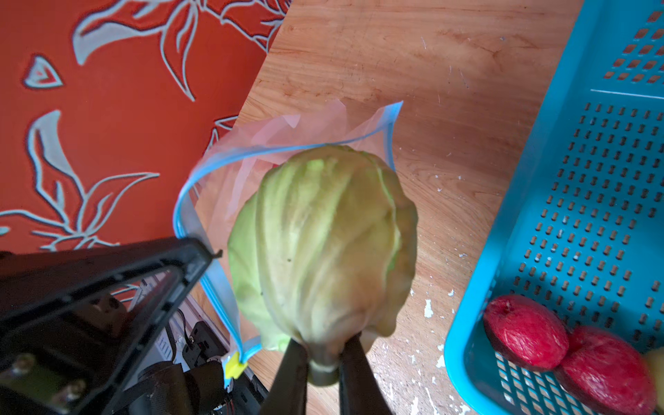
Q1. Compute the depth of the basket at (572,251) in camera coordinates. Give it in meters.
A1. 0.240

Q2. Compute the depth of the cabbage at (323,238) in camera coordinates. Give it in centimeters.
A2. 7.7

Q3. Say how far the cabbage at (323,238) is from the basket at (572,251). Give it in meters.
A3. 0.307

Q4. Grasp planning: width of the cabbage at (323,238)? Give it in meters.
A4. 0.077

